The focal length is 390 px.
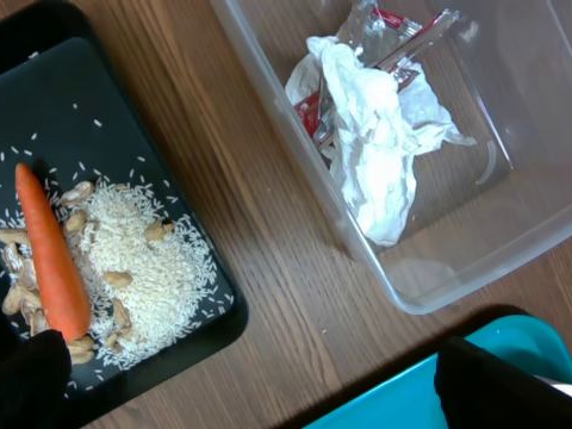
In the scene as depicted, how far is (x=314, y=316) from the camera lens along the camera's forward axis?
0.327m

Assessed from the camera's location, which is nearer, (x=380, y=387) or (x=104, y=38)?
(x=104, y=38)

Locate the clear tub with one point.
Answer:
(539, 142)

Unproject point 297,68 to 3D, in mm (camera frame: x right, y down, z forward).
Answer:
(8, -113, 301)

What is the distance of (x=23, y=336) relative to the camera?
0.289 metres

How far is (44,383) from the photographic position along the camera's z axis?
80 mm

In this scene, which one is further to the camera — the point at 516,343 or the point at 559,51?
the point at 516,343

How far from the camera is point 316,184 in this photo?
0.290 metres

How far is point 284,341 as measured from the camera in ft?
1.063

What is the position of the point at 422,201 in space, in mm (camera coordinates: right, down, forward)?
(114, -11, 336)

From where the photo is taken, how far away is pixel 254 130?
0.310 metres

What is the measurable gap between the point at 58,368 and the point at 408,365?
31.5cm

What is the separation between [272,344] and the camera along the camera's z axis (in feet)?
1.059

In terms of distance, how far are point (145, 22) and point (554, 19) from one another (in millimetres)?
282

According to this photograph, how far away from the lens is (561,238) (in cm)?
24.6

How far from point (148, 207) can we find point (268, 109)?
0.404 ft

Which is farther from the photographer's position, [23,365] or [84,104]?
[84,104]

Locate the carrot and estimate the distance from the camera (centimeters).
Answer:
[50,257], 26.8 centimeters

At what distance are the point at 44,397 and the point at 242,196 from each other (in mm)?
238
